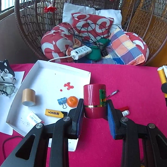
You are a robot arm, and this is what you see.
Seen from the camera, the white tray at (64, 71) lies further off than the red cylindrical tin at (94, 102) by about 30 centimeters.
Between the small box at (34, 117) and the small dropper bottle at (125, 112), the object deeper in the scene is the small dropper bottle.
The range from the camera to the pen at (113, 94) is 37 centimeters.
Looking through the camera, the tape roll at (28, 97) is about 27 centimeters away.
The Euclidean distance from the tape roll at (28, 97) to the white tray at (64, 71) measures 19 centimeters.
